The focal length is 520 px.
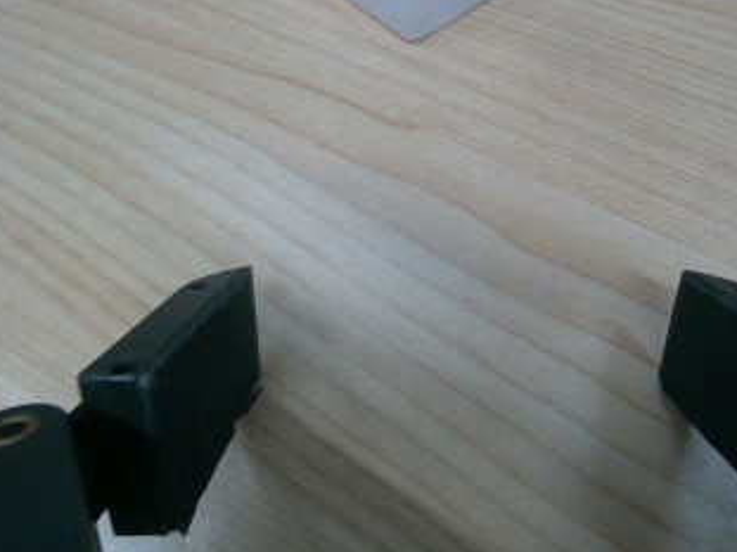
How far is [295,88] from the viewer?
0.14 metres

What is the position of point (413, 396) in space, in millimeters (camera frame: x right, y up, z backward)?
(9, -23, -98)

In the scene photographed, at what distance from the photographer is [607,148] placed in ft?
0.40

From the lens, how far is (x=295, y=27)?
0.497 ft

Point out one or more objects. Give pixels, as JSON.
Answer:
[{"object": "clear tray", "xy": [418, 13]}]

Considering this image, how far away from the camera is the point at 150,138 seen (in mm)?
135

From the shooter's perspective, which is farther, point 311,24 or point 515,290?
point 311,24

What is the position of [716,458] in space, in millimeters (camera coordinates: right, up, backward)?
(63, -33, -88)

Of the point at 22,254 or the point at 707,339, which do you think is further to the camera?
the point at 22,254

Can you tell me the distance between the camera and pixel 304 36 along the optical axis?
0.490ft

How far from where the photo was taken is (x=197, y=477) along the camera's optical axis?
73 mm

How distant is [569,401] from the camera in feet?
0.31

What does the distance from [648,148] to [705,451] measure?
0.238ft

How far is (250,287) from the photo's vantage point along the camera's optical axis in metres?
0.09

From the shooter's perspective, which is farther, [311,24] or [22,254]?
[311,24]

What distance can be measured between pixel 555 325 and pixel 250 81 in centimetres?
10.2
